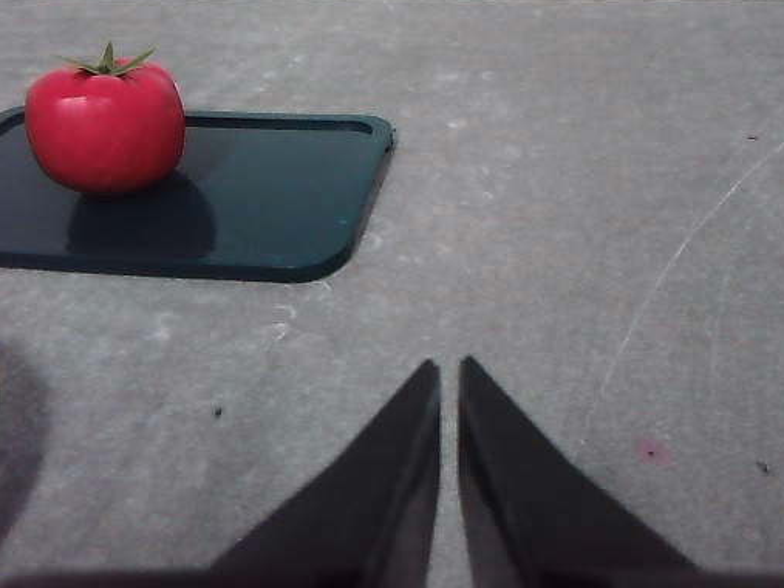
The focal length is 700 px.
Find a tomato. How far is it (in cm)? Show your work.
Pixel: (104, 124)
Edges: (77, 62), (137, 189)
Size in pixels = sqrt((137 - 77)^2 + (189 - 62)^2) = 140 px
Real size: about 7.1 cm
Depth = focal length * real size / size in pixels = 700 * 7.1 / 140 = 35.5 cm
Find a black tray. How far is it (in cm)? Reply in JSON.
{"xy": [269, 194], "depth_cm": 38.4}
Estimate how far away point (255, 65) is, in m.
0.547
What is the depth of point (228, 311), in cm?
31.1
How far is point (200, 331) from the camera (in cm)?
30.1
